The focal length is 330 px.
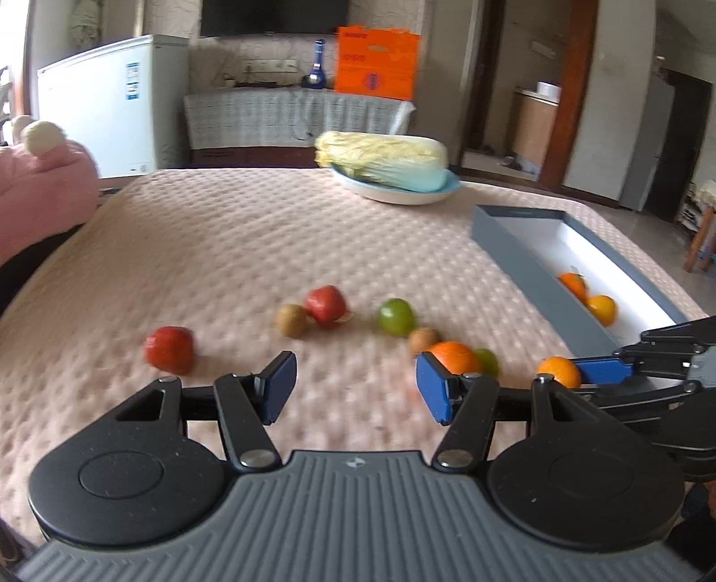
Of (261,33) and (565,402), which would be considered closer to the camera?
(565,402)

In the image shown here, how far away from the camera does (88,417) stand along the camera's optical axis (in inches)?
5.79

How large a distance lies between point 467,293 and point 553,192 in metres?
2.757

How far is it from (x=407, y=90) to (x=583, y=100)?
165.3 cm

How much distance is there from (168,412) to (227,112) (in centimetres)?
185.9

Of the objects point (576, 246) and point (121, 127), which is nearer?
point (576, 246)

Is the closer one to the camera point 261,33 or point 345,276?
point 345,276

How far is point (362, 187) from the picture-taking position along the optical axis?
433mm

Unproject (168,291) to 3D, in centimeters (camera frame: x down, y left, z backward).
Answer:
(0.9, 16.5, -26.0)

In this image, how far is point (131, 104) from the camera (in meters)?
1.216

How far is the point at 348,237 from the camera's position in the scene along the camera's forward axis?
36.9cm

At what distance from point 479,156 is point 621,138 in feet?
4.859

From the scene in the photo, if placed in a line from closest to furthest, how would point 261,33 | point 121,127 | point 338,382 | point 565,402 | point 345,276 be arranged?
point 565,402 < point 338,382 < point 345,276 < point 121,127 < point 261,33

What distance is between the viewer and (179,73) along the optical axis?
147.2 cm

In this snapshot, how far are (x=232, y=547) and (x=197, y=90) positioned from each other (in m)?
2.379

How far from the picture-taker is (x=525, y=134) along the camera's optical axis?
9.538ft

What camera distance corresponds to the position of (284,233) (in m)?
0.361

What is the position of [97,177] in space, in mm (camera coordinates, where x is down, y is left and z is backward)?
(-140, 352, -334)

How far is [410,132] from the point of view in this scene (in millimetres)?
2058

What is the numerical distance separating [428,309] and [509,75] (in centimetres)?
376.2

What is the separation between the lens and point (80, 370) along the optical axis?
173mm

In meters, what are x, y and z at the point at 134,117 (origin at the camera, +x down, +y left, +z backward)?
(-0.824, 1.123, -1.262)

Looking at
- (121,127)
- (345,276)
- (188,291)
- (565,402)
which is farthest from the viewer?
(121,127)
